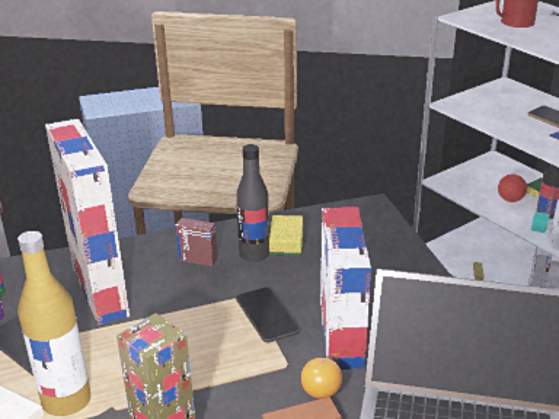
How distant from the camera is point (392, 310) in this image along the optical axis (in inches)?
49.44

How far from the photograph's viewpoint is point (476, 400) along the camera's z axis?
124.0cm

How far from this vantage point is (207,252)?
156.5cm

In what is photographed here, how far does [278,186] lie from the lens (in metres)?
2.345

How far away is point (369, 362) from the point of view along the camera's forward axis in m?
1.270

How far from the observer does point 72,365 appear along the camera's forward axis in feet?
3.959

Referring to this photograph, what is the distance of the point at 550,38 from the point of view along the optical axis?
76.82 inches

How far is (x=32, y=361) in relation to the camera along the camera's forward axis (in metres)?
1.198

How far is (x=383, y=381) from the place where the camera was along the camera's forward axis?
4.156ft
